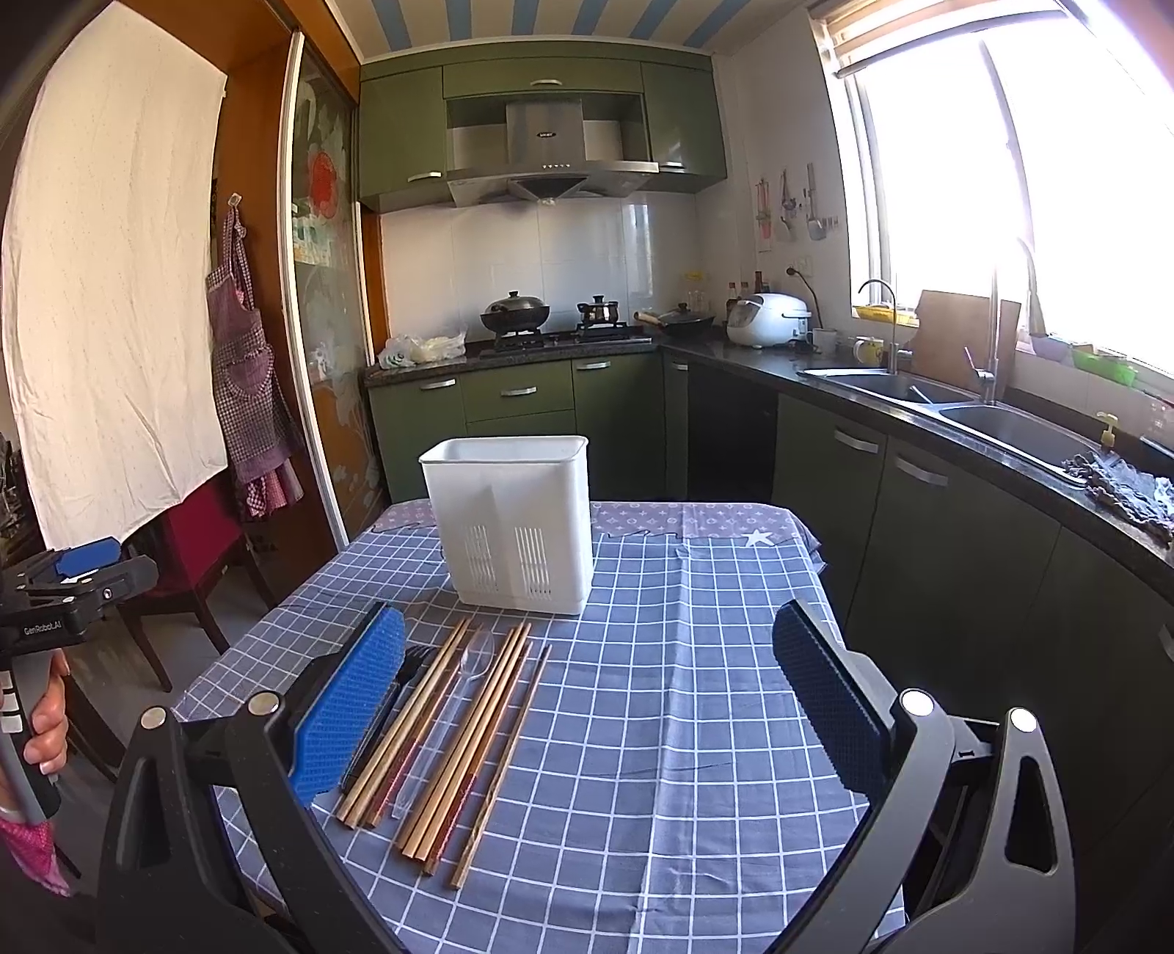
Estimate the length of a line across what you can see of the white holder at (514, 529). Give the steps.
Real size ≈ 16.4 cm
Edge pixels: (503, 437), (511, 609)
Size in pixels = √((511 − 503)² + (609 − 437)²) = 172 px
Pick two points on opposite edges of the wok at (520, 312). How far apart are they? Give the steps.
Real size ≈ 30.9 cm
Edge pixels: (480, 318), (549, 308)
Size in pixels = √((549 − 480)² + (318 − 308)²) = 70 px
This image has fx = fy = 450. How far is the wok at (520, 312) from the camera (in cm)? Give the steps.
Depth = focal length × real size ÷ size in pixels = 450 × 30.9 ÷ 70 = 198.6 cm
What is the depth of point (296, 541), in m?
1.362
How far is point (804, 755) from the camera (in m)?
0.239
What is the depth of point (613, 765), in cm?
25.9
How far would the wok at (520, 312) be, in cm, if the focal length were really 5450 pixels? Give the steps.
Depth = focal length × real size ÷ size in pixels = 5450 × 30.9 ÷ 70 = 2405.8 cm
